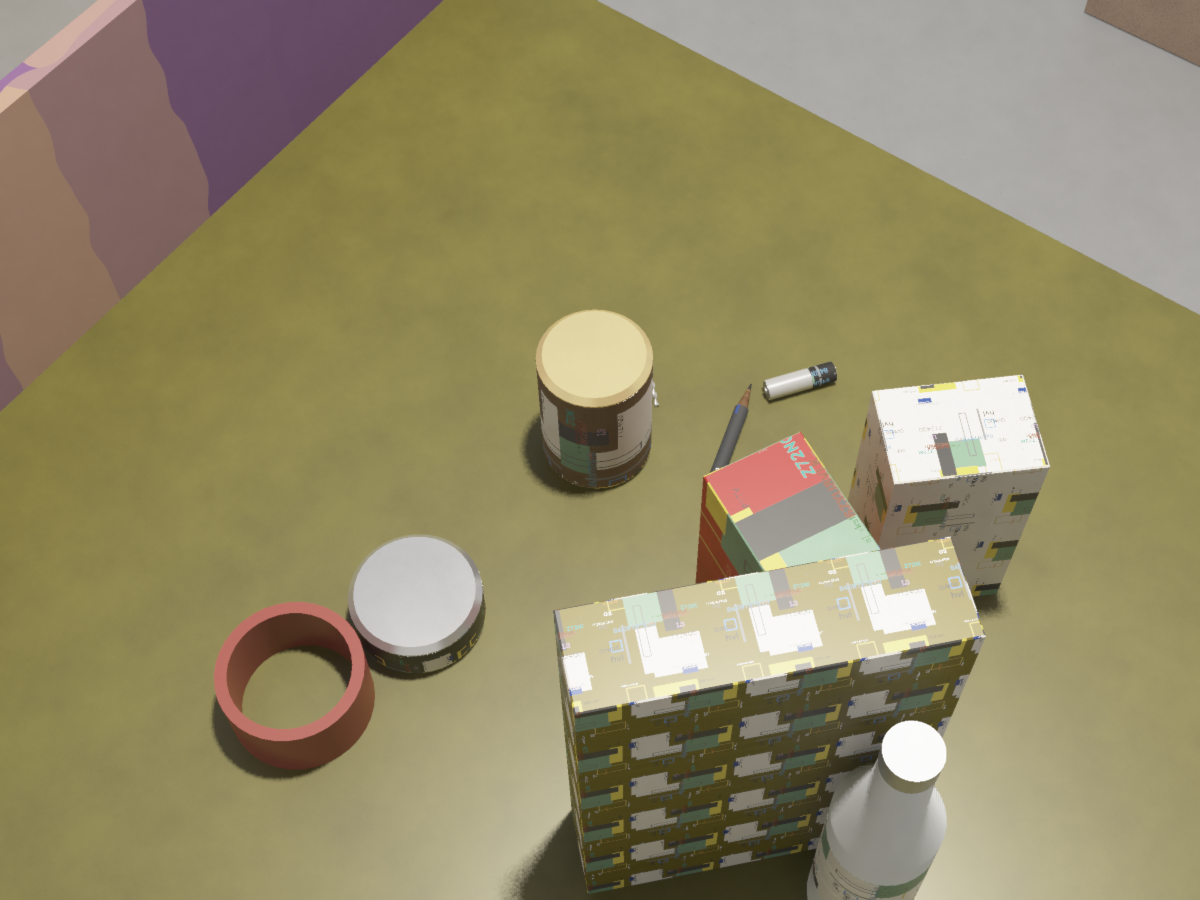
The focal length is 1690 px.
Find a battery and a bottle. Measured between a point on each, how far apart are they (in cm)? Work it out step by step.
Battery: at (799, 380), depth ~ 116.2 cm
Bottle: at (883, 822), depth ~ 83.7 cm
Offset in the image plane ~ 23.3 cm
Depth offset = 116.2 - 83.7 = 32.5 cm
Distance = sqrt(offset in the image plane**2 + depth offset**2) = sqrt(23.3**2 + 32.5**2) = 40.0 cm
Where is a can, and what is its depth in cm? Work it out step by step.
Position in the image: (595, 397)
Edge pixels: (539, 399), (651, 399)
Apparent span = 651 - 539 = 112 px
Real span ~ 7.1 cm
Distance = focal length * real span / apparent span = 1690 * 7.1 / 112 = 107.1 cm
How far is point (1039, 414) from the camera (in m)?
1.161
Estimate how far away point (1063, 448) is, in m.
1.147
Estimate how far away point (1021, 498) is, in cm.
98.0
